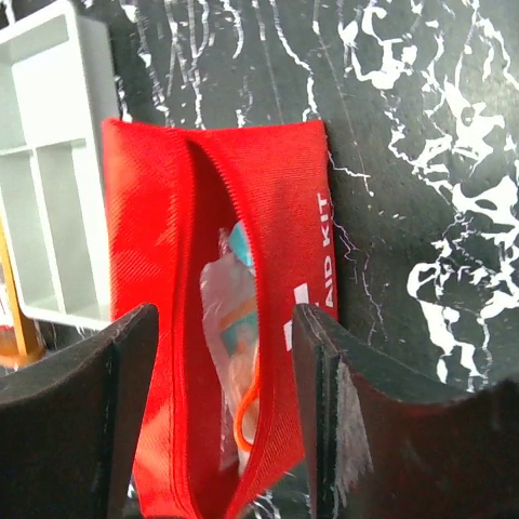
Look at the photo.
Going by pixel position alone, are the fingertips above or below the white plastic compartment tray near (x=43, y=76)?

Below

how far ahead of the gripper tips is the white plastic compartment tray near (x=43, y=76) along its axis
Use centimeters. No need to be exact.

27 centimeters

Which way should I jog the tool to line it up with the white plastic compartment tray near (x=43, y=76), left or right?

Left

